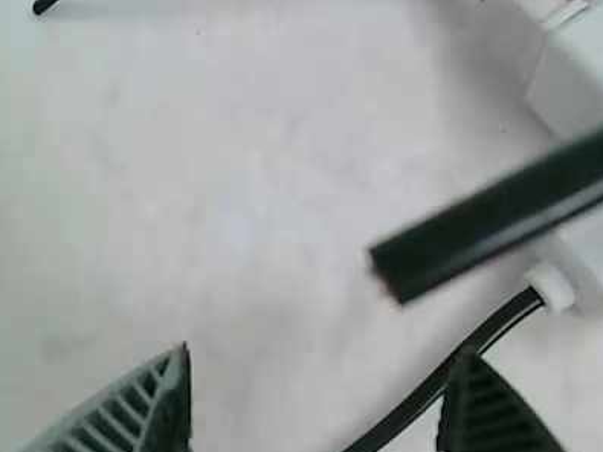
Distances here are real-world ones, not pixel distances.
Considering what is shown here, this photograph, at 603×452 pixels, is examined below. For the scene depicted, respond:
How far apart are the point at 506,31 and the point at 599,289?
2.43 inches

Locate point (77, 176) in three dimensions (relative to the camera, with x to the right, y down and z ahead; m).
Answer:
(-0.058, -0.013, 0.175)

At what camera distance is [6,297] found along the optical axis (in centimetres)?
16.7

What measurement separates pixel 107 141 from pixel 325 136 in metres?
0.056

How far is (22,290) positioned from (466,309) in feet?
0.351

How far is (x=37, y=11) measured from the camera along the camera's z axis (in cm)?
18.7

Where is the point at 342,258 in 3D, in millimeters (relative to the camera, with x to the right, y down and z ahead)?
(10, 8, 167)

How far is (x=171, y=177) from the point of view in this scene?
0.174m

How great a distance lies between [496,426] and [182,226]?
0.289 ft

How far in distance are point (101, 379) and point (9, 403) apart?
2.3 centimetres

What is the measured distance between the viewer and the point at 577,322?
6.33 inches

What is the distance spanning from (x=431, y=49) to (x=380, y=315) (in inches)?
2.68

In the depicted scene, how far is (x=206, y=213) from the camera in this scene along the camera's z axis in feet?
0.561

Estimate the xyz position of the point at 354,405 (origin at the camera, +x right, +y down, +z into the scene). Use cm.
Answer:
(1.2, 4.0, 15.8)

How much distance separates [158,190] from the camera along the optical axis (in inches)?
6.81

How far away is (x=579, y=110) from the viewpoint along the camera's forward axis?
0.159 m

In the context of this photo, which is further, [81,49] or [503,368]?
[81,49]

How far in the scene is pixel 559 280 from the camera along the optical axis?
0.503ft

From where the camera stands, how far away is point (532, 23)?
0.520ft
